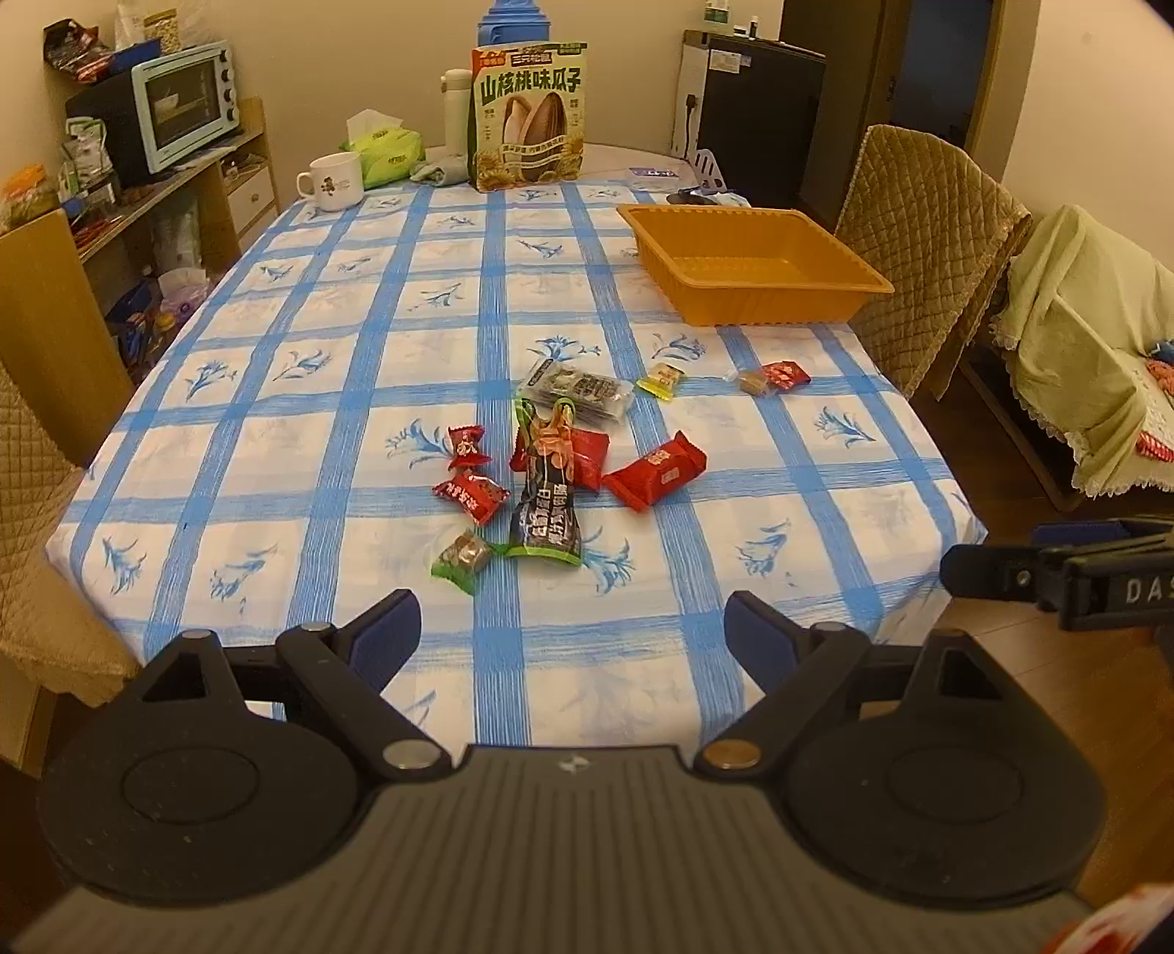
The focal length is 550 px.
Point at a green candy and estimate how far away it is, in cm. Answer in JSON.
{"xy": [463, 560], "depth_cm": 32.6}
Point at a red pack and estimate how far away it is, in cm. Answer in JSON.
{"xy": [588, 459], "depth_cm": 38.1}
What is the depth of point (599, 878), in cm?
4.1
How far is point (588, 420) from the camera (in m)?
0.436
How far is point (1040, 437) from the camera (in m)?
1.536
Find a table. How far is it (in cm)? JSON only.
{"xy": [353, 456], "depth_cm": 40.0}
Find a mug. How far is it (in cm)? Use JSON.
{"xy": [334, 182], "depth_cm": 73.0}
